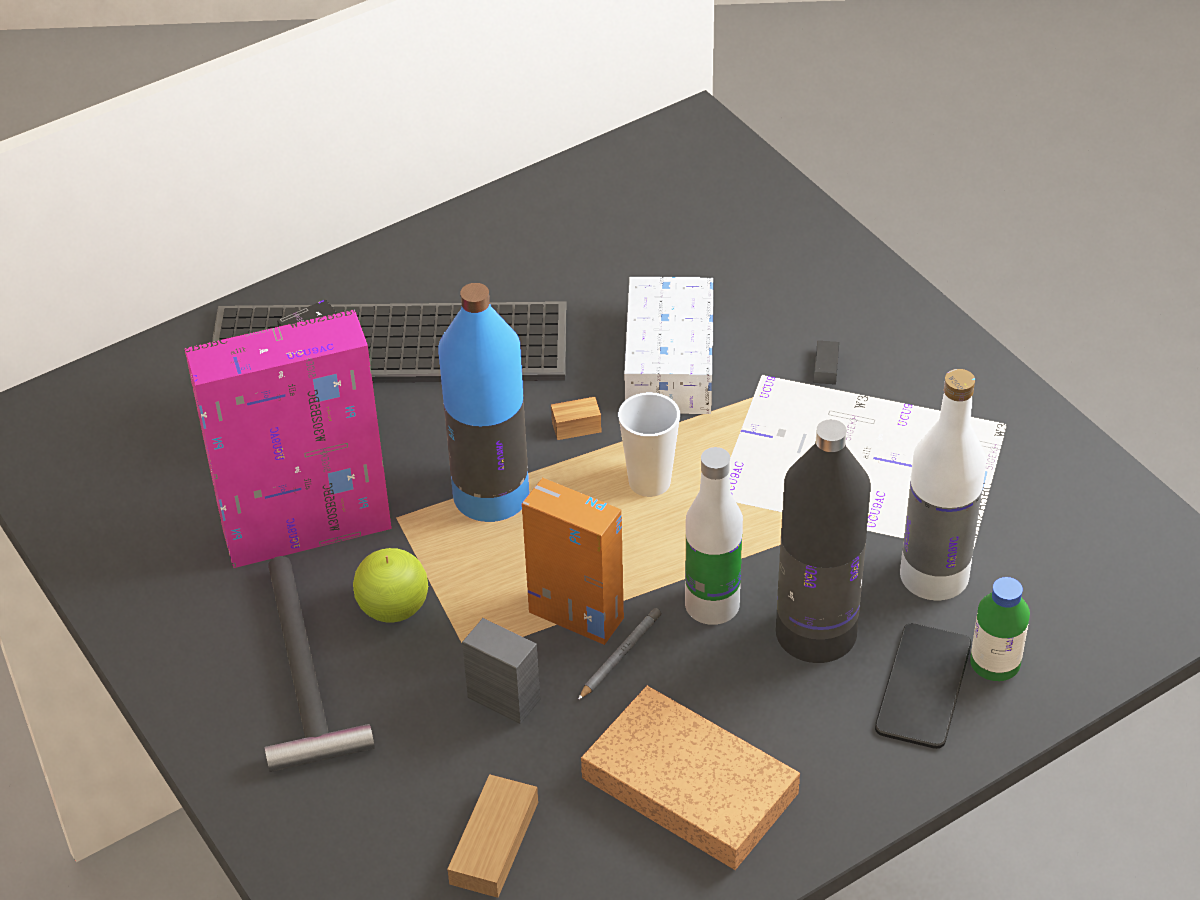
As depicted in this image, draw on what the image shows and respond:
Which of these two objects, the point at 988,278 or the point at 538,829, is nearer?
the point at 538,829

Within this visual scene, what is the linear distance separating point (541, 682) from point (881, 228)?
83.95 inches

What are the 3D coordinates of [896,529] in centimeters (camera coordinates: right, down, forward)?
(33.4, 9.0, 253.5)

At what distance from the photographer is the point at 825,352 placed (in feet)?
8.89

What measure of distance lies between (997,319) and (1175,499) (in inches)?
63.45

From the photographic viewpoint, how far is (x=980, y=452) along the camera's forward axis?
233.6cm

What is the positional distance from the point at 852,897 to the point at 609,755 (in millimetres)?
1123

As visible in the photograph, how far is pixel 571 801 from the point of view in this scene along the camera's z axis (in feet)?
7.50

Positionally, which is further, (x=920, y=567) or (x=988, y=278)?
(x=988, y=278)

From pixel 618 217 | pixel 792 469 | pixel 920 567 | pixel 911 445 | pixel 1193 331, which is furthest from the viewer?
pixel 1193 331

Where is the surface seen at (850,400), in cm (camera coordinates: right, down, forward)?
(29.8, -5.9, 267.9)

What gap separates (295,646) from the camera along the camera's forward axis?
2.40 m

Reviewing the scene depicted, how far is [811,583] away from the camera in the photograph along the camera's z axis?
2314 millimetres

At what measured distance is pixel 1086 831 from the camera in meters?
3.36

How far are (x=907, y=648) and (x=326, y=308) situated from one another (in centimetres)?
76.4

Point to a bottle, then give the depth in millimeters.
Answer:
(484, 410), 2427 millimeters

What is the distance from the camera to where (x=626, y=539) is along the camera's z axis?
99.74 inches

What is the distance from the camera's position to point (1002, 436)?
8.637ft
